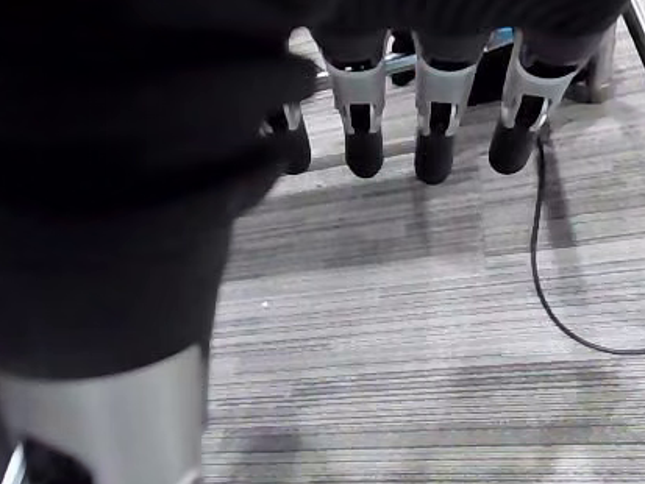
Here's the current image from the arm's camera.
camera-nearest of the point at (509, 402) and the point at (358, 125): point at (358, 125)
the point at (327, 400)/the point at (222, 313) farther from lens: point at (222, 313)
true distance the point at (245, 236) to the point at (552, 91) (cm): 74.1
